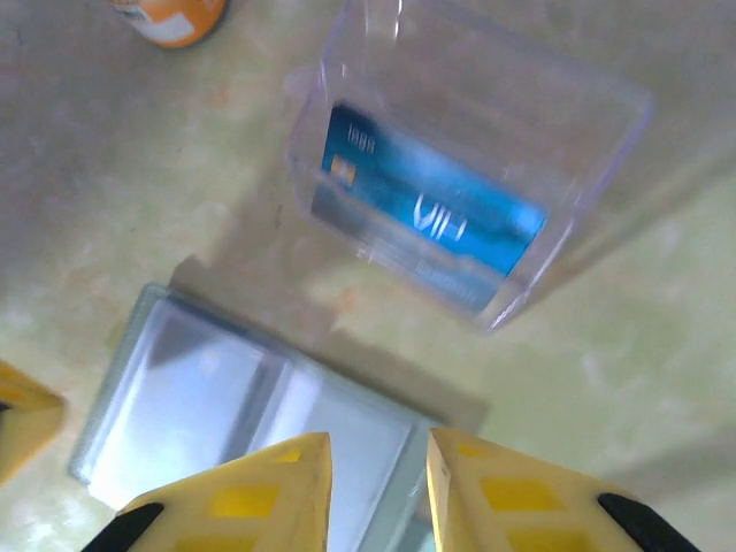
Answer down or up: on screen, which way is the orange-labelled container near 173,23 from the teal credit card? Answer: up
Seen from the wrist camera, is moving the teal credit card toward the orange-labelled container near 173,23 a move to the right or to the left? Answer: left
After the gripper moves 30 centimetres in its pointing direction, are the fingertips short of the point level with the orange-labelled container near 173,23? (Y/N) Answer: N
